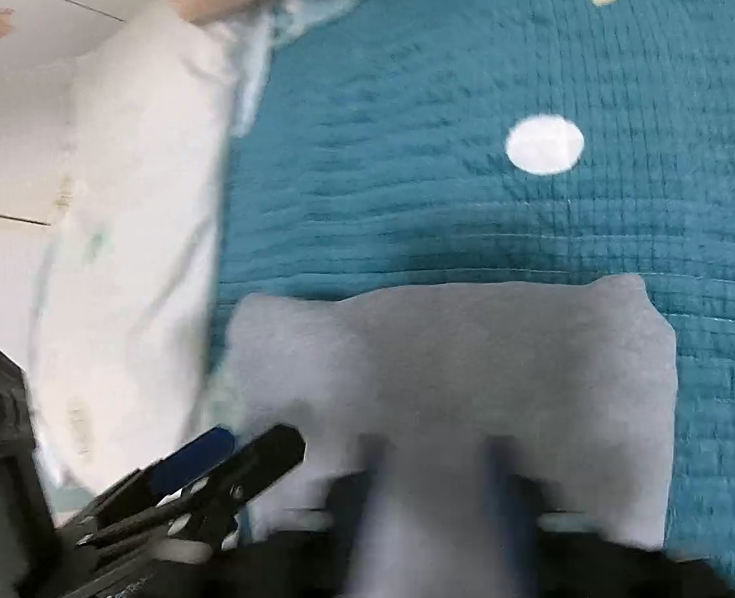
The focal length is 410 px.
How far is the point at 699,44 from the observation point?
0.14 meters

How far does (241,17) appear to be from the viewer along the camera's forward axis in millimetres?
356

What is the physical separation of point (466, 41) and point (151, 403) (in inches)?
16.06

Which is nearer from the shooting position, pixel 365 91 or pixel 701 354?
pixel 701 354

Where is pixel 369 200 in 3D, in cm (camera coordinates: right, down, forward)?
(0.1, -6.4, 26.1)

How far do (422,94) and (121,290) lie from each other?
13.29 inches

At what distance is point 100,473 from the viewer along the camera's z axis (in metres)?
0.38

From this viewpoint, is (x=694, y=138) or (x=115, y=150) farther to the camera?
(x=115, y=150)

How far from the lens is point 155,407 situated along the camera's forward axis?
1.162ft

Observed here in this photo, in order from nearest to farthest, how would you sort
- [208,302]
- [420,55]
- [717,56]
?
[717,56], [420,55], [208,302]

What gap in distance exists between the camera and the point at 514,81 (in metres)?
0.21

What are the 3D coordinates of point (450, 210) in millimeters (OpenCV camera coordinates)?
(46, -50, 224)

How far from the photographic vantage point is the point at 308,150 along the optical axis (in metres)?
0.31

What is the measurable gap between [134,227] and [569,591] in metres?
0.44

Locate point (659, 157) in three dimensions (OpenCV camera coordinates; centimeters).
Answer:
(14.0, -7.5, 15.5)

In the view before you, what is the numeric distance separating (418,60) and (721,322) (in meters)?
0.25

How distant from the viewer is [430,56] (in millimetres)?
250

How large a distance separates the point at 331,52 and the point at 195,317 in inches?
10.39

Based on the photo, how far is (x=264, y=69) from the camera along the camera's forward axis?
37.1cm

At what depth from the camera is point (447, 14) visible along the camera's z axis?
0.25 metres

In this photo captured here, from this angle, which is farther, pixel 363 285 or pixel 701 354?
pixel 363 285

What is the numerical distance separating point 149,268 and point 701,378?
1.427 ft

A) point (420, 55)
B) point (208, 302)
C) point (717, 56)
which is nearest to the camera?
point (717, 56)
